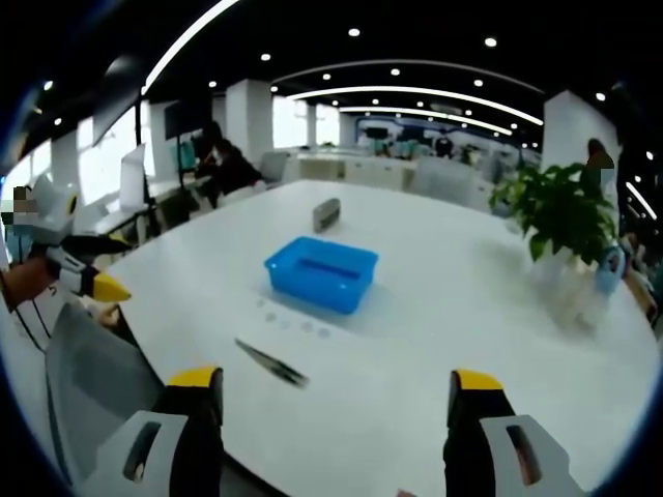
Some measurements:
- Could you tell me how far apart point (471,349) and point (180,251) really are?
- 70.6 cm
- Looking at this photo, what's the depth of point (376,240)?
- 56.2 cm
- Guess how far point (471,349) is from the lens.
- 26.3 cm
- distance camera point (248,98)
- 247.7 cm
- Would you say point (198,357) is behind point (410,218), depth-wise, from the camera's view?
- no
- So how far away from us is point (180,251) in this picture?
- 50.8 cm
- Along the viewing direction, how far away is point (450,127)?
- 405.8 cm
